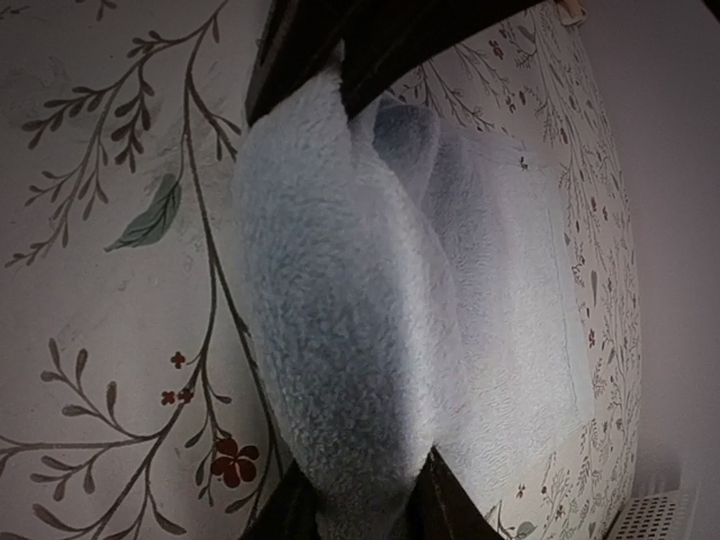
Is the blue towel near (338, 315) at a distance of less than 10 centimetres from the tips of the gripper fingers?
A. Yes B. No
A

